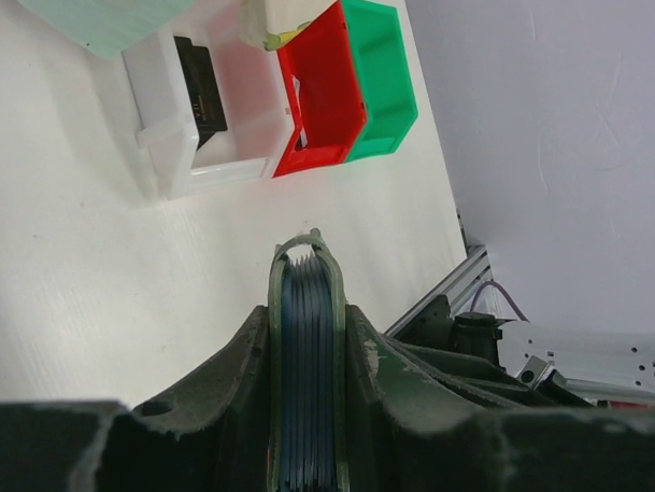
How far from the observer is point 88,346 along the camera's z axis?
0.36m

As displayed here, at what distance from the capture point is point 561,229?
0.83 metres

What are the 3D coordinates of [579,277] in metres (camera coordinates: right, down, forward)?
(0.452, 0.056, 0.845)

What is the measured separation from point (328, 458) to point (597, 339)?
0.50 metres

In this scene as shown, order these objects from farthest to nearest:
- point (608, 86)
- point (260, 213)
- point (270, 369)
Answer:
point (608, 86) > point (260, 213) > point (270, 369)

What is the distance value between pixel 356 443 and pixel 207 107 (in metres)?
0.42

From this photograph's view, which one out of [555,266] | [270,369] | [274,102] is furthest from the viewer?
[555,266]

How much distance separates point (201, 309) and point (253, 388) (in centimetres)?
36.5

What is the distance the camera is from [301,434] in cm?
11.6

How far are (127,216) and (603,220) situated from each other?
0.75 metres

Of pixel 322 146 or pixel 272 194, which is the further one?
pixel 322 146

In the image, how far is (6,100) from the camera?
1.079 feet

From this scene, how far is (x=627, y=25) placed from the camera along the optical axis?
68.4cm

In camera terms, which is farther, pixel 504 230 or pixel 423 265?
pixel 504 230

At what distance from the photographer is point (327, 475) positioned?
11.4 cm

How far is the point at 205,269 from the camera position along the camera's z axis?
1.458 feet

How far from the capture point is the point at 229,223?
47.0 cm

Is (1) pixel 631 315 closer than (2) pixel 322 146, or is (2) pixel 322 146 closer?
(2) pixel 322 146

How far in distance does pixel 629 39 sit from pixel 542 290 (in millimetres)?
438

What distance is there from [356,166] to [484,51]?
36.8 cm

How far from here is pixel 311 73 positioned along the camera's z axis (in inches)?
21.67

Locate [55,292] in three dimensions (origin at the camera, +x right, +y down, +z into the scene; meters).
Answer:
(-0.205, 0.035, 0.341)

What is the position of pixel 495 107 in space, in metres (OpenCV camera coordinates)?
(0.296, -0.246, 0.833)
